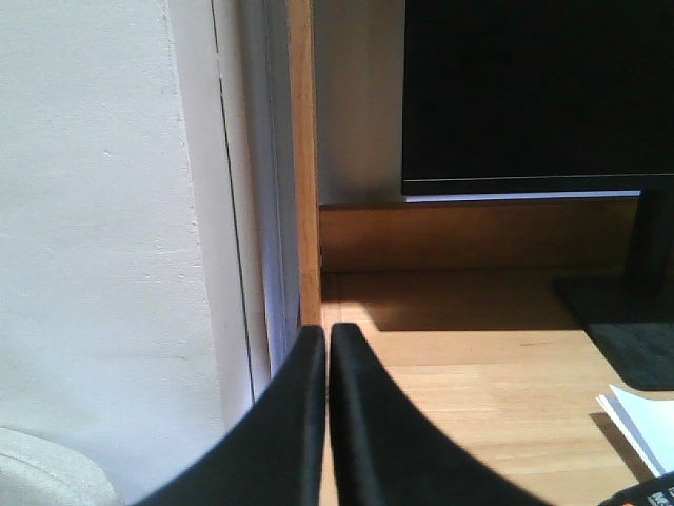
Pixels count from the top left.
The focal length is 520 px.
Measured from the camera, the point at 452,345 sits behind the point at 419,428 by 40.6 cm.
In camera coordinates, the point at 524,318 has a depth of 51.9 cm.
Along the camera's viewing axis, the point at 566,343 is 48.0 cm out.
